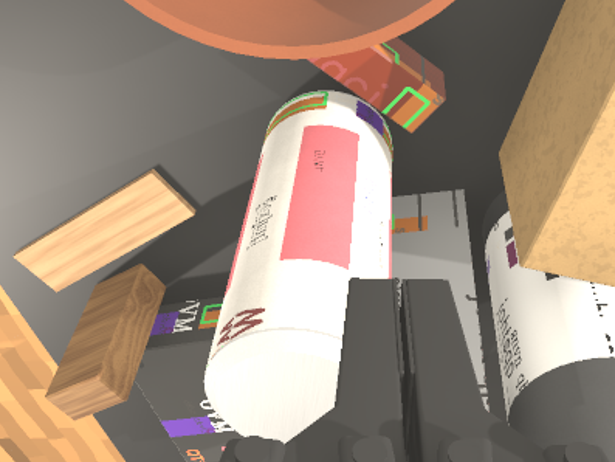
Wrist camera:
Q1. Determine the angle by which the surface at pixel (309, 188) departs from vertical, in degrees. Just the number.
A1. 0

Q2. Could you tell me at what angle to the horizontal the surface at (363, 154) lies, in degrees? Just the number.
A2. 90

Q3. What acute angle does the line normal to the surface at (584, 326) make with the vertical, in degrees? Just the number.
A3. 90

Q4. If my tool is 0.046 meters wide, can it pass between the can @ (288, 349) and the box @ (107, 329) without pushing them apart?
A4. yes

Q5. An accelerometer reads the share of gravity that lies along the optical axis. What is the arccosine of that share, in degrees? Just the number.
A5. 41

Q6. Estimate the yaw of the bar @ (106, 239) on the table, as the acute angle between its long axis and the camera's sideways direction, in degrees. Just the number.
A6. 37

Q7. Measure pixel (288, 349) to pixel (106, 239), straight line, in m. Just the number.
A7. 0.187

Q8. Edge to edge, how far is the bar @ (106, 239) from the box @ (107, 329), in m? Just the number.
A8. 0.008

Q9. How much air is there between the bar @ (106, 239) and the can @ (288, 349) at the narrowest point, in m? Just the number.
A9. 0.048

